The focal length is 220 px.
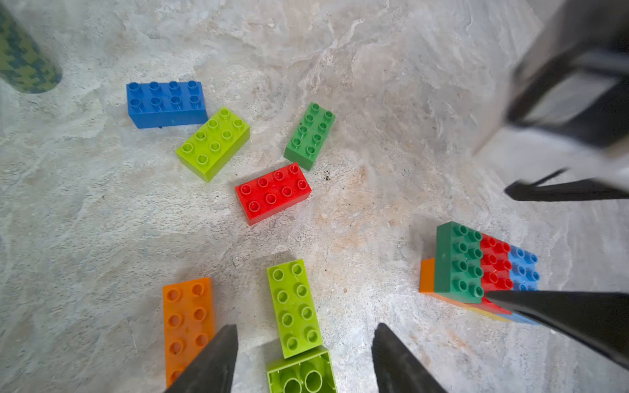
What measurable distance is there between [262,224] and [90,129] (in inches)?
6.74

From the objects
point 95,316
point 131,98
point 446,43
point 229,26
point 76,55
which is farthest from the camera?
point 446,43

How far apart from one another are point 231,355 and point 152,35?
30.9 cm

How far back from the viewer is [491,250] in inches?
8.45

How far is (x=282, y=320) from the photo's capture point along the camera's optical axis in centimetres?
15.7

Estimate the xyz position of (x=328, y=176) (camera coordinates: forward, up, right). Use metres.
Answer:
(0.235, 0.019, 0.014)

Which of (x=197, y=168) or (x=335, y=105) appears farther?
(x=335, y=105)

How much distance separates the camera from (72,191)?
0.556 ft

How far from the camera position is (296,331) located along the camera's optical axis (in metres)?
0.16

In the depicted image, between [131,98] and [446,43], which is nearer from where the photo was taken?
[131,98]

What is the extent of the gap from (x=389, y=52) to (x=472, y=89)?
5.52 inches

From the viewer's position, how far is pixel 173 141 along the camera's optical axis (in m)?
0.20

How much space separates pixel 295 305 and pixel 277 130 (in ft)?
0.54

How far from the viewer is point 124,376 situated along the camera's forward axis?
14.0cm

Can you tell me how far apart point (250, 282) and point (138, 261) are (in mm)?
88

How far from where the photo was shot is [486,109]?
0.35 meters

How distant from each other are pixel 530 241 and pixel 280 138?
322 mm

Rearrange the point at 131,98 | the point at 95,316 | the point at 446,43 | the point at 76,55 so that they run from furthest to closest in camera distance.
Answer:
the point at 446,43 > the point at 76,55 > the point at 131,98 > the point at 95,316

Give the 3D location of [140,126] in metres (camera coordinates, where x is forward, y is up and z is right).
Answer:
(0.199, 0.061, -0.160)

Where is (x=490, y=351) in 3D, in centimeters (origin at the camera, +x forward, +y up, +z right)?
(21.6, -14.1, 17.1)

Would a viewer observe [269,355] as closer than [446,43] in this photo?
Yes

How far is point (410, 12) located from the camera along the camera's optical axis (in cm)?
38.4

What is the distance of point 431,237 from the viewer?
0.24 m
